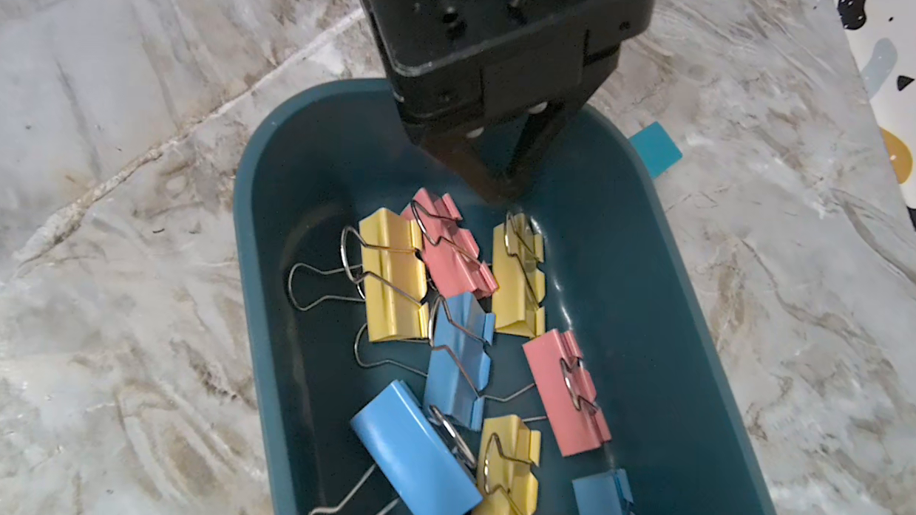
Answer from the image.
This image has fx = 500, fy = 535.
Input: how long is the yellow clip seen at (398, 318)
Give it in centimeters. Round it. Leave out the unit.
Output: 5
